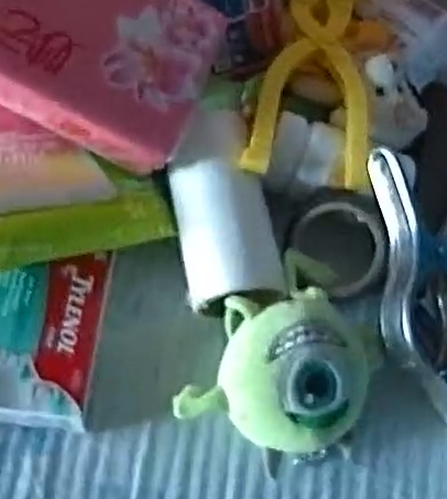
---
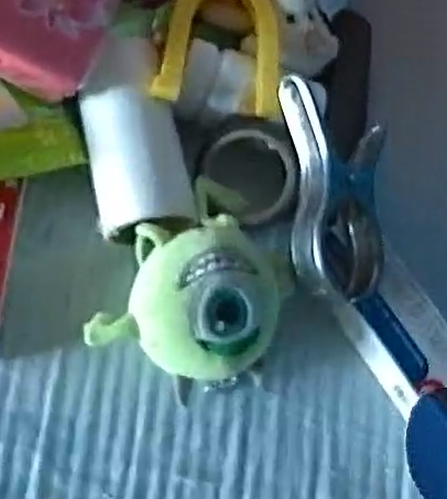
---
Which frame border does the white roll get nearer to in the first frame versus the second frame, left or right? Right.
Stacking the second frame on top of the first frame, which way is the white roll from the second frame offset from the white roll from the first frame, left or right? Left.
